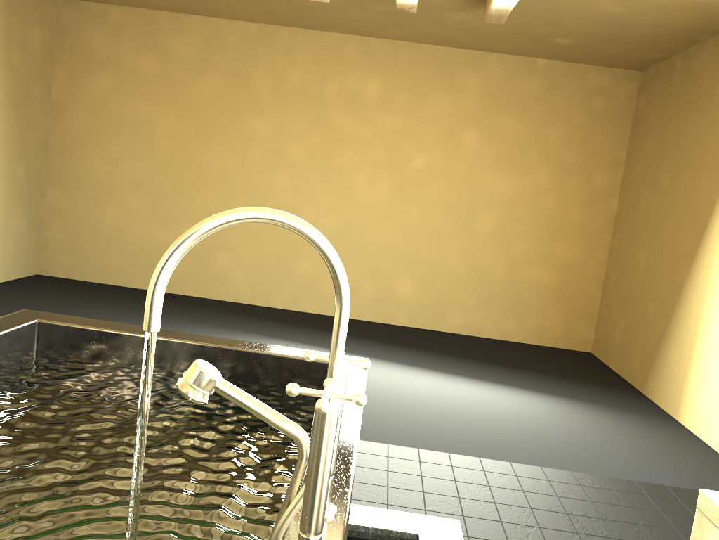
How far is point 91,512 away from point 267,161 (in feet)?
16.7

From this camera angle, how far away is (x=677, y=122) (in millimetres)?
4812

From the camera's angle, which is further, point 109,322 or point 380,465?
point 380,465

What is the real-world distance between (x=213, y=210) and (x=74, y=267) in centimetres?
151

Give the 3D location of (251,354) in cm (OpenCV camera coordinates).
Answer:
(-31, 27, 180)

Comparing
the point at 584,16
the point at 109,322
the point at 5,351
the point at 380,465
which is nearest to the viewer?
the point at 5,351

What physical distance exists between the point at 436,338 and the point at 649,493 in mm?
2851

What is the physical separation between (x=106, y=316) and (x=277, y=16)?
9.68 feet

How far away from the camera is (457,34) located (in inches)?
209

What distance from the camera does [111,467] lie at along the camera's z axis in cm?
123

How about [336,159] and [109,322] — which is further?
[336,159]

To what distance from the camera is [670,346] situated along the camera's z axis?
443 centimetres

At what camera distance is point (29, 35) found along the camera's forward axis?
5.53 metres

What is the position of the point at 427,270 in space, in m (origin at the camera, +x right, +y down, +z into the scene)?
(0.65, 0.09, 5.99)

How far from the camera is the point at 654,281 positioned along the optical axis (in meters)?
4.85

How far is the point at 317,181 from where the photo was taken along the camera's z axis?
234 inches

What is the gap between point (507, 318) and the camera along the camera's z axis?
601 cm

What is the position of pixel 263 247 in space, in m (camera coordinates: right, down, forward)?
(-0.93, -0.13, 6.05)

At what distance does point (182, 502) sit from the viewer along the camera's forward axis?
1.16 metres

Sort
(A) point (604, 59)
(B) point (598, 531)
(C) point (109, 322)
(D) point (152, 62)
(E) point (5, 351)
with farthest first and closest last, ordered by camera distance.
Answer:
(D) point (152, 62) > (A) point (604, 59) > (B) point (598, 531) > (C) point (109, 322) > (E) point (5, 351)

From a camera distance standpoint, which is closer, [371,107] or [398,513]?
[398,513]

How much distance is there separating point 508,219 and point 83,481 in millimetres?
5174

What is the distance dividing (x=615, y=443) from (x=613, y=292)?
2.33 m
